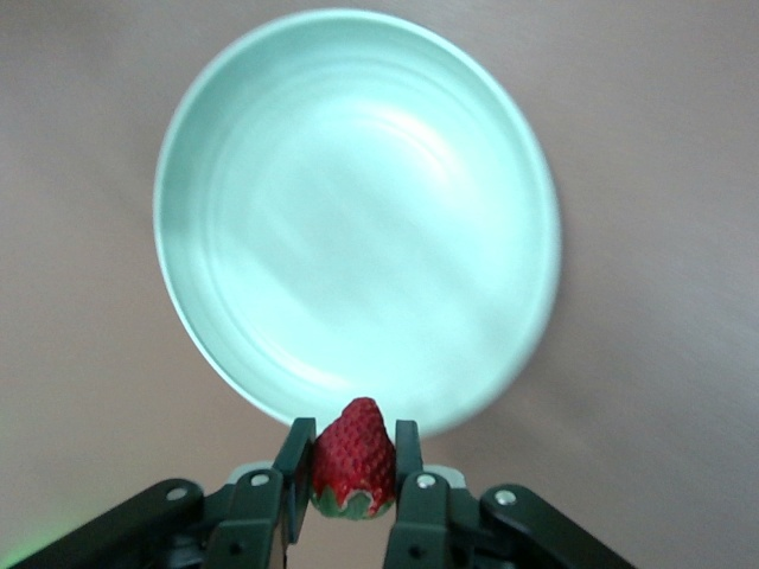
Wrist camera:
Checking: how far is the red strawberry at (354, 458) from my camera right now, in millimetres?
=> 133 millimetres
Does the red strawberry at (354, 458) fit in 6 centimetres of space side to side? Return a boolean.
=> true
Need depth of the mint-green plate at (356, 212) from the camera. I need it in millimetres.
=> 229 millimetres
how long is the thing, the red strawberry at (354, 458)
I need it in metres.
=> 0.037 metres
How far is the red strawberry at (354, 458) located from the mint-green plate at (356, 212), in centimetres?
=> 13.0 centimetres
